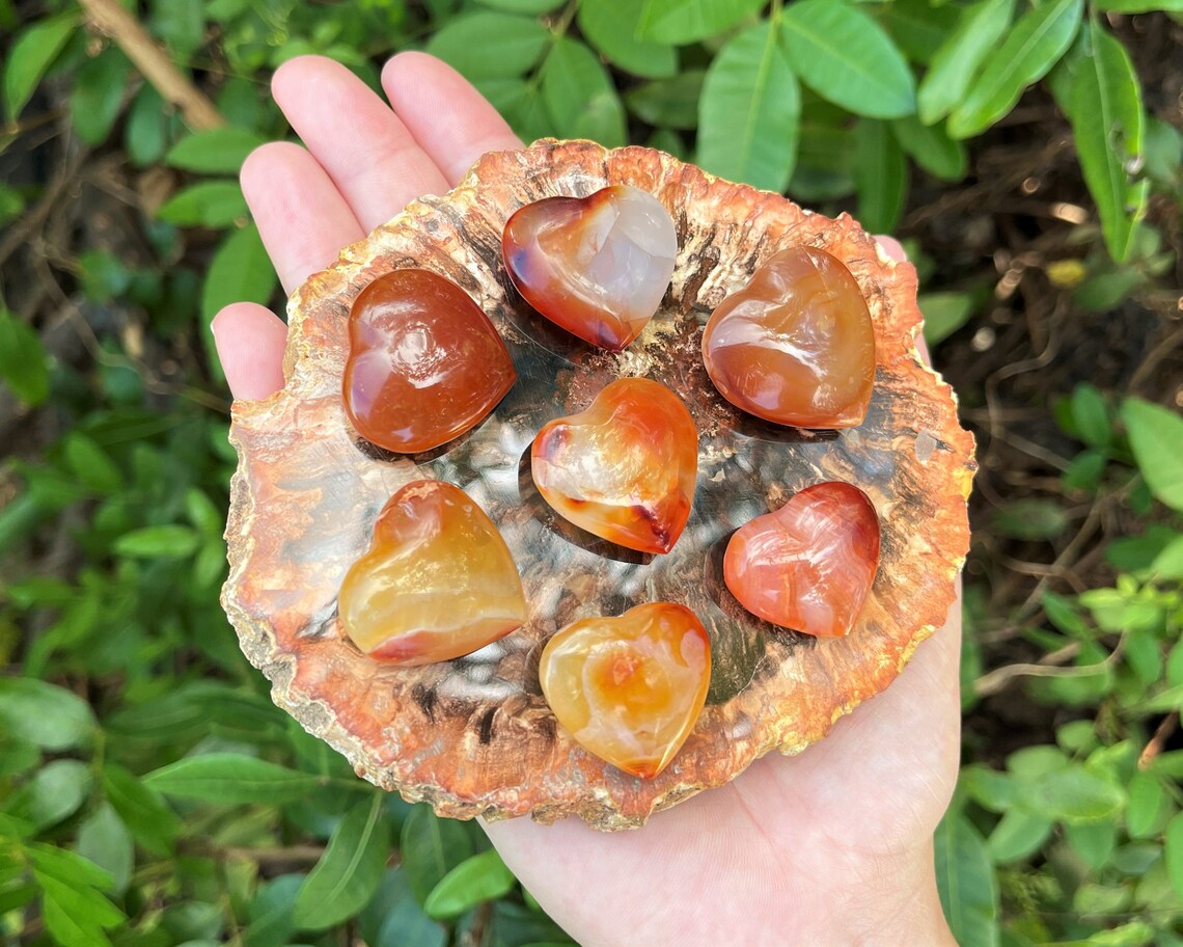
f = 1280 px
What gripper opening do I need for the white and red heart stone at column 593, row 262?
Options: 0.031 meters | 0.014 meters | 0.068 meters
0.031 meters
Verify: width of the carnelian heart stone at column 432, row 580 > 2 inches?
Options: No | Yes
No
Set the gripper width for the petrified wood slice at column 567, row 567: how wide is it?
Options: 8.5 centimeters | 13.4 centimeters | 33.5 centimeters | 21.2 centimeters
13.4 centimeters
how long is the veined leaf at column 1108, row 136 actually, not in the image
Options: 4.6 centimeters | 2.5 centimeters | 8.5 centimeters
4.6 centimeters
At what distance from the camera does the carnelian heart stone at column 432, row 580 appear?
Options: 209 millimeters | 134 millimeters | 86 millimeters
209 millimeters
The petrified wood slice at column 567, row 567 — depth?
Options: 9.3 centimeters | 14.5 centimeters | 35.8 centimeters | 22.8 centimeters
22.8 centimeters
